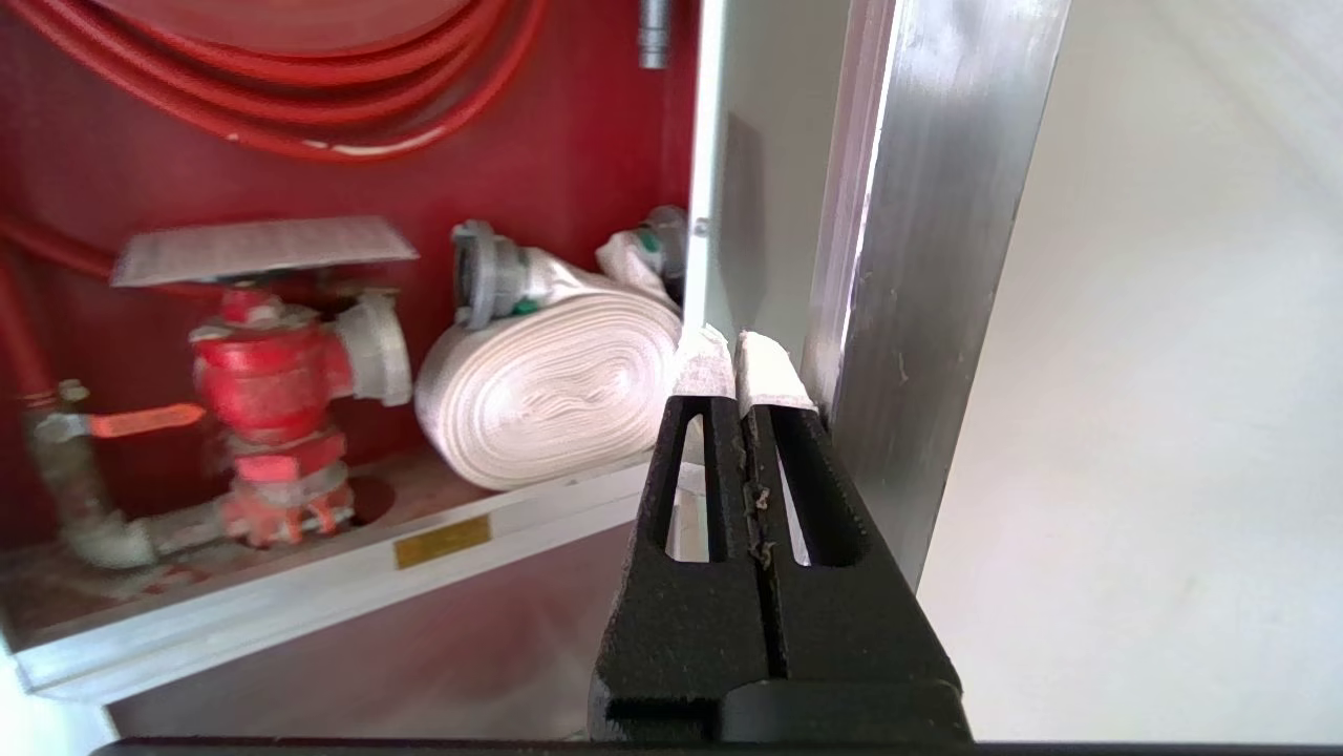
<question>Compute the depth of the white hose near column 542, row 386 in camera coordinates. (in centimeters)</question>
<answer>72.0cm, roughly.</answer>
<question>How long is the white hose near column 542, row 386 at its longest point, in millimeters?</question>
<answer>292mm.</answer>
